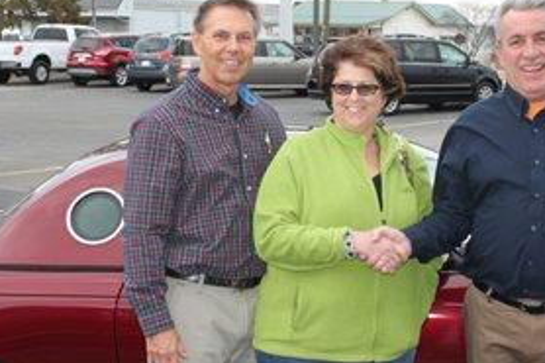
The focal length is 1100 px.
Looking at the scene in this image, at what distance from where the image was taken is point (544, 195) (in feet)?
9.66

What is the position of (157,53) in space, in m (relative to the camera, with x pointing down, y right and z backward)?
(-3.64, -3.25, -31.79)

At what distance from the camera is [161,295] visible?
304cm

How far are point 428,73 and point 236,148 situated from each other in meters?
20.8

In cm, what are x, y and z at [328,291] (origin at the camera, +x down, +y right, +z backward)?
(30, 15, -297)

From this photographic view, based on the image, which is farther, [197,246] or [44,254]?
[44,254]

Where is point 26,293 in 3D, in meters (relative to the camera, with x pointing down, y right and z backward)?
(0.38, -0.82, -3.80)

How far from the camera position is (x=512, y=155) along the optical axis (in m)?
2.98

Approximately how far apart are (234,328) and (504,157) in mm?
903

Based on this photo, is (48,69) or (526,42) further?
(48,69)

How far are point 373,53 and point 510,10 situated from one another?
1.37ft

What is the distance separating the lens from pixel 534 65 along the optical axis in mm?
3002

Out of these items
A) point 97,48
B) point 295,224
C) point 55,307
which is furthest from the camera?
point 97,48

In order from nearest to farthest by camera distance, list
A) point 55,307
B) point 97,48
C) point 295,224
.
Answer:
1. point 295,224
2. point 55,307
3. point 97,48

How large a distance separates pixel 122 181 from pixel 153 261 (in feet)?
3.02

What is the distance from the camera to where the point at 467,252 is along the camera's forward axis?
10.2 ft

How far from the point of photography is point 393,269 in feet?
9.23

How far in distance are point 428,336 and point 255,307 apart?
0.68 meters

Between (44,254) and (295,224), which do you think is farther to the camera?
(44,254)

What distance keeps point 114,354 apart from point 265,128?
0.99m

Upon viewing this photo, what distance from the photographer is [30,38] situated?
38266 millimetres

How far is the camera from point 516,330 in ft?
9.92

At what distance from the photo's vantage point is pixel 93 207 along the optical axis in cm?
390
